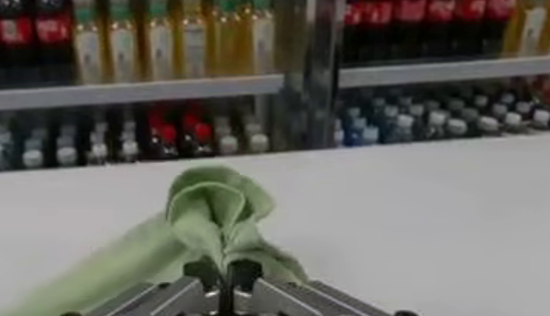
How much more distant from the viewpoint is the spot at (x=367, y=178) than the spot at (x=397, y=281), in m? -> Something like 0.136 m.
How much further away from here is the spot at (x=526, y=125) than the spot at (x=171, y=48), in m? -> About 0.338 m further away.
Length of the straight line joining the spot at (x=99, y=160) and the spot at (x=171, y=48), in m? -> Best guess: 0.288 m.
how far away is the spot at (x=99, y=160) from the camera in this shot
Measure in m. -> It's roughly 1.056 m from the lens.
Find the depth of the spot at (x=374, y=272). Measure in m. -> Approximately 0.403 m.
